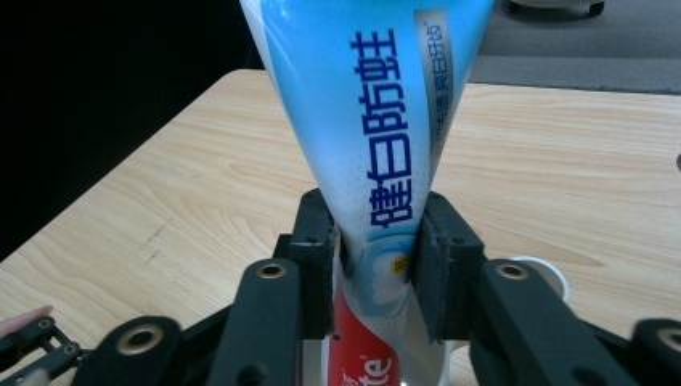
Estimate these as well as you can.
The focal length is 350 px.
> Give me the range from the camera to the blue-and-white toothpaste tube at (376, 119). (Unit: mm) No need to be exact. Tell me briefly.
70 millimeters, roughly.
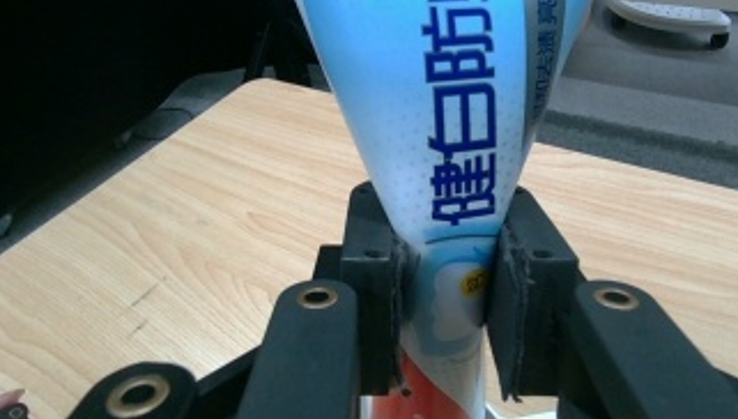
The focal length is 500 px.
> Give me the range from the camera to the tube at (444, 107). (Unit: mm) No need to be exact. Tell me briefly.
70 millimeters, roughly.
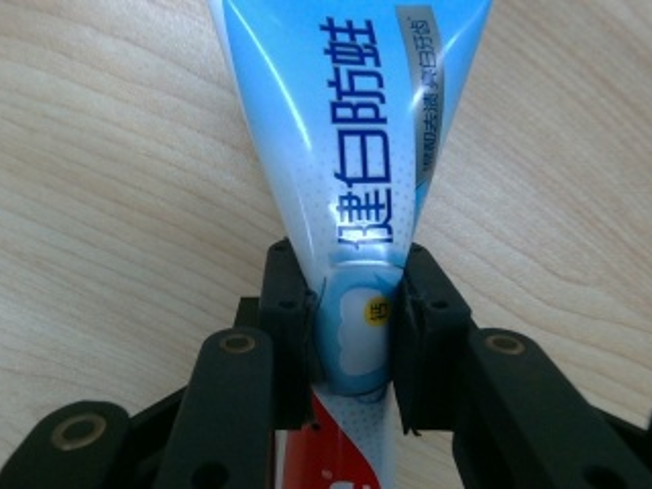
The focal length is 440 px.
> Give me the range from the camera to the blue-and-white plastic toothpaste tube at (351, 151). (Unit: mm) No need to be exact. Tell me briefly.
75 millimeters, roughly.
